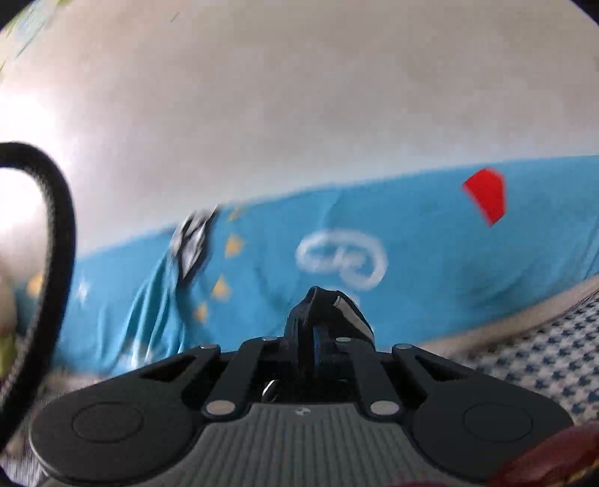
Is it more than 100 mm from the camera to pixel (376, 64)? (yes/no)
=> Yes.
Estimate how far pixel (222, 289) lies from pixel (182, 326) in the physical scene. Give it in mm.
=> 65 mm.
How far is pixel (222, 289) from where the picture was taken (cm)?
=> 27.2 cm.
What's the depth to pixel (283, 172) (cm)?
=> 31.9 cm.
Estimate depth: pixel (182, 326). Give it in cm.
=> 27.5 cm.
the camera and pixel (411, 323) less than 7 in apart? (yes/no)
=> No.
